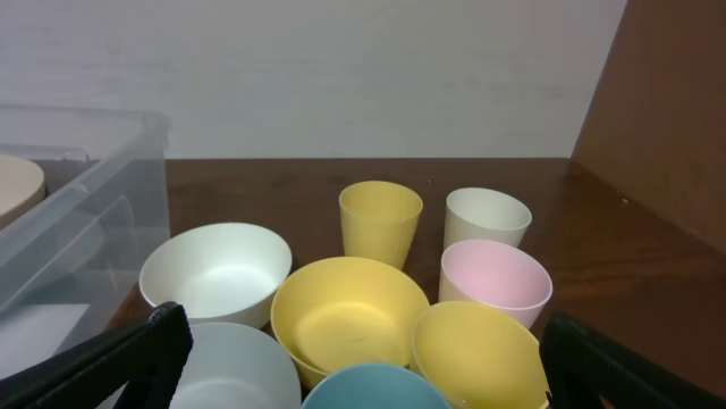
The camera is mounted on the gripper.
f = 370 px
If this photo were mirrored by mistake, on which side of the light blue cup located at <371, 385> would the pink cup located at <492, 274> appear, left or right? Left
To move the pink cup located at <492, 274> to the centre of the picture, should it be slid right or left? Left
If depth keying removed only the more distant of the pink cup located at <492, 274> and the light blue cup located at <371, 385>, would the light blue cup located at <371, 385> stay in the picture? Yes
